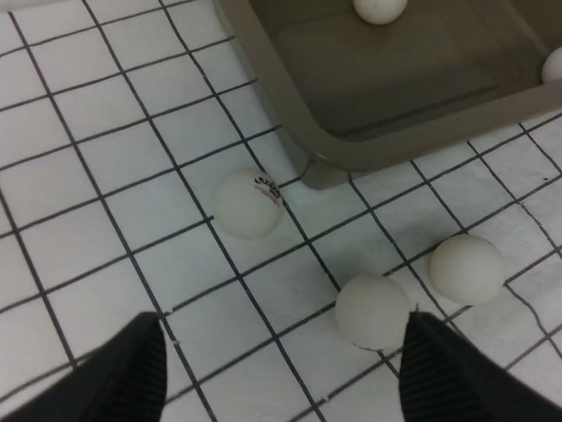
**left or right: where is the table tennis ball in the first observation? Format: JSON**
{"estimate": "right"}

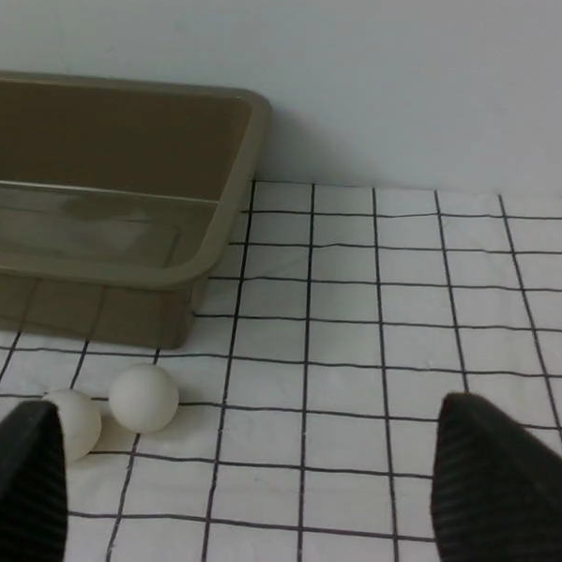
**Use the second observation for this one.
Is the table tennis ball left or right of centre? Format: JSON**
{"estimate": "left"}

